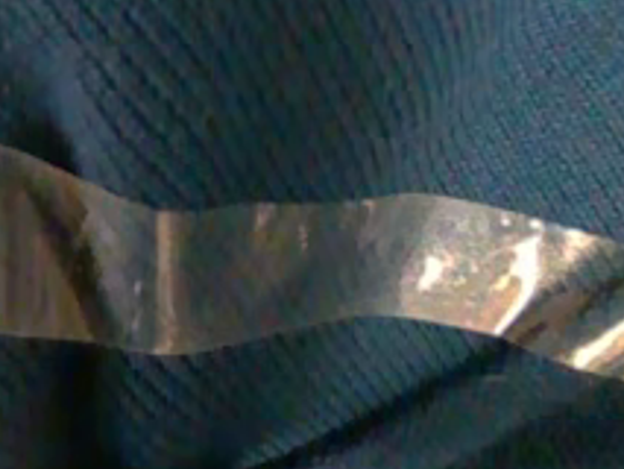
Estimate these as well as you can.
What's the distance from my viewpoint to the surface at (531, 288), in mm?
100 millimetres.
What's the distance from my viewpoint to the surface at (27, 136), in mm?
79 millimetres.
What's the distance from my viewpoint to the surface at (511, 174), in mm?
97 millimetres.
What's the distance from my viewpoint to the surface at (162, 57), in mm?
77 millimetres.
